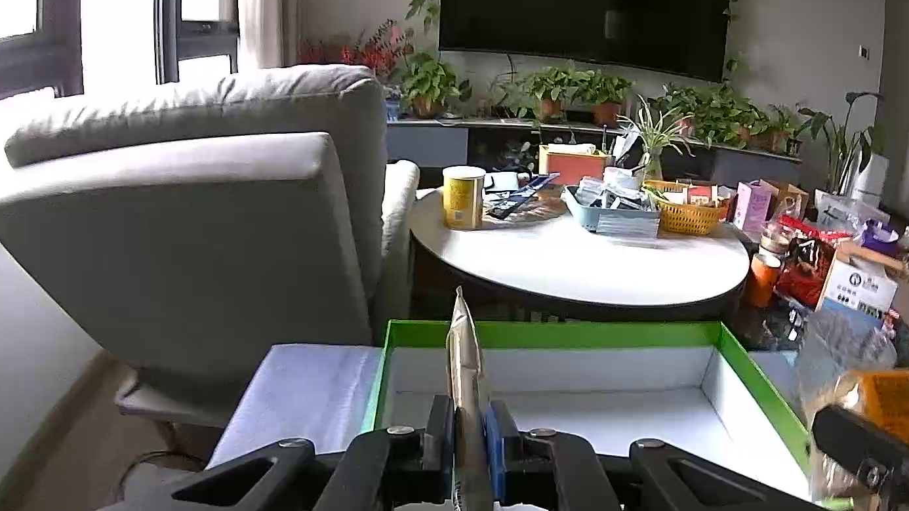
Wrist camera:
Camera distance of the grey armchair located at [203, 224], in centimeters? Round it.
About 49 centimeters.
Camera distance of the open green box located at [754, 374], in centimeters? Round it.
About 32 centimeters.
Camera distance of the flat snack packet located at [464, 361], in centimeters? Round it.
About 16 centimeters.
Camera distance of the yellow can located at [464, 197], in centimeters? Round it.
About 98 centimeters.
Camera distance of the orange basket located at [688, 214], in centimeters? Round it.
About 100 centimeters.
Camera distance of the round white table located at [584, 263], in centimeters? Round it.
About 87 centimeters.
